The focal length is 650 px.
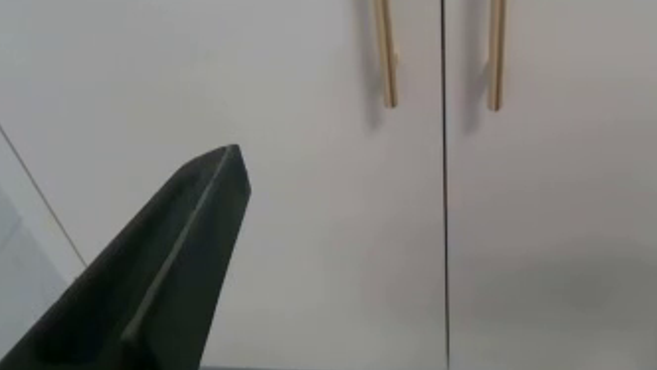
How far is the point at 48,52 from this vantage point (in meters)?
0.533

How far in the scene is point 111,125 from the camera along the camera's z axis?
57.4cm

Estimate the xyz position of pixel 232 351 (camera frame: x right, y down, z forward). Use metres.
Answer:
(-0.112, 0.199, 0.800)

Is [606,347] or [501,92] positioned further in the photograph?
[606,347]

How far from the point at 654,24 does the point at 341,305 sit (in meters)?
0.430

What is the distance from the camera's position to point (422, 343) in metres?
0.740

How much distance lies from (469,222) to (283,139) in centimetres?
18.6

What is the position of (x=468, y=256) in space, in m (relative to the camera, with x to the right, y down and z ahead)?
(0.137, 0.070, 0.623)

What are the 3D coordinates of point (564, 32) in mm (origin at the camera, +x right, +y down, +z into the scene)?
(168, -109, 442)

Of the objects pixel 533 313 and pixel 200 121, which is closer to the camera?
pixel 200 121

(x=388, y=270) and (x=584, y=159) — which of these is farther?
(x=388, y=270)

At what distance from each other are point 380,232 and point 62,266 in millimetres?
362

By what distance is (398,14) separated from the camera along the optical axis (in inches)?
17.91

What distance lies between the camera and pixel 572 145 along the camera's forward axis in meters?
0.511

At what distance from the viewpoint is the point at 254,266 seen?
0.680 metres

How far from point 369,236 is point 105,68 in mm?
266

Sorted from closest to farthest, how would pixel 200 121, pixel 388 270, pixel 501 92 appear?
pixel 501 92
pixel 200 121
pixel 388 270

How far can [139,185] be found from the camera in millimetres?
624

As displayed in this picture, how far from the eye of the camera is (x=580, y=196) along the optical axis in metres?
0.548

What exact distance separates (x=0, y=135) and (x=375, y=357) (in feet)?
1.469

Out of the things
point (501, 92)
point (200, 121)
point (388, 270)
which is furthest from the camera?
point (388, 270)

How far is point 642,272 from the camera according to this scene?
60.7 cm

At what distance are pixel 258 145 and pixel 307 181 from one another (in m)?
0.054
